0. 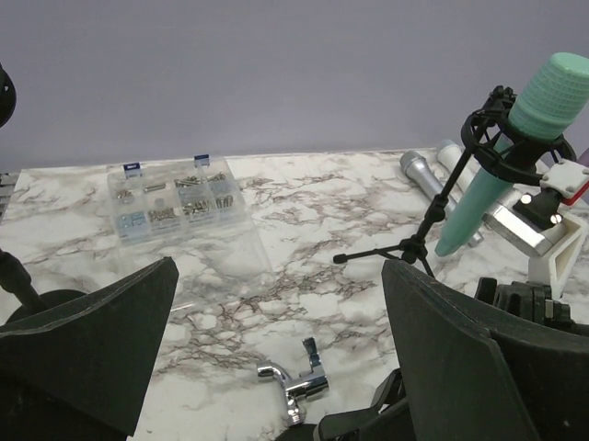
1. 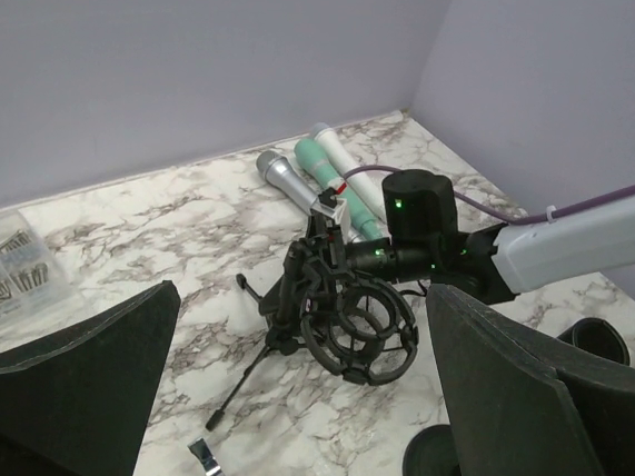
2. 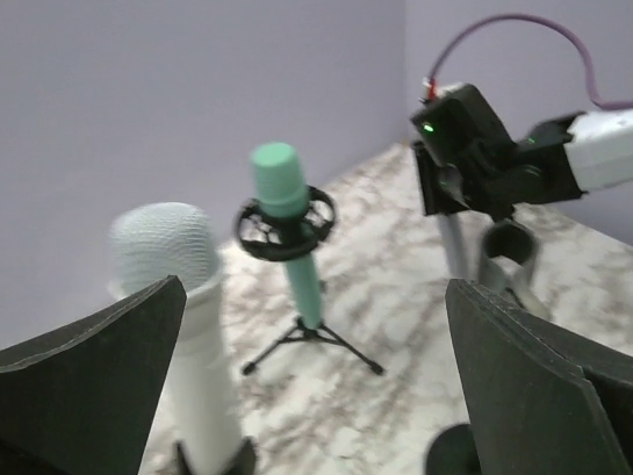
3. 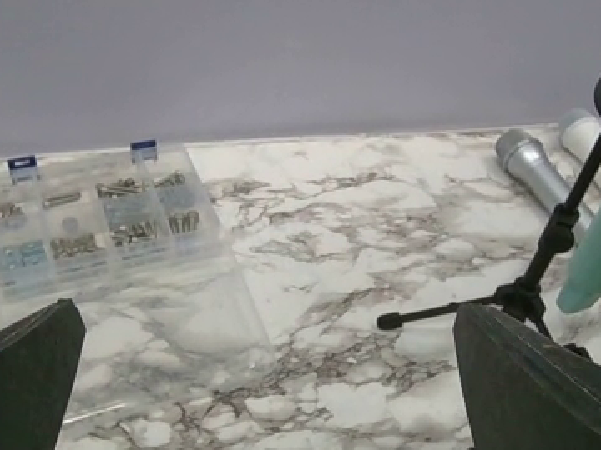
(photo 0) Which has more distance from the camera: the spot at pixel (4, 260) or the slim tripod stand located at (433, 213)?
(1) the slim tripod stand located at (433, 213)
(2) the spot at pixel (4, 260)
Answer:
1
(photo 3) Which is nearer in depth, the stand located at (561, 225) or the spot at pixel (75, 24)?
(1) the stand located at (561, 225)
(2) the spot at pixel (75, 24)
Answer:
1
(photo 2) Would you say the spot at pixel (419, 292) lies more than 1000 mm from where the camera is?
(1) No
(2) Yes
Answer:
1
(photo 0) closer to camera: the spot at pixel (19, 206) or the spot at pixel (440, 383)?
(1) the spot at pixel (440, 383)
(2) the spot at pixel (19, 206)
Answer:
1
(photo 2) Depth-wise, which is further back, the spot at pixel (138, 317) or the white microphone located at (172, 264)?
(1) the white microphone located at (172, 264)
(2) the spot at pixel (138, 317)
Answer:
1
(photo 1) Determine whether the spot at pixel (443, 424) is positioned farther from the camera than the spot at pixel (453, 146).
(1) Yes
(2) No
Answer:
2
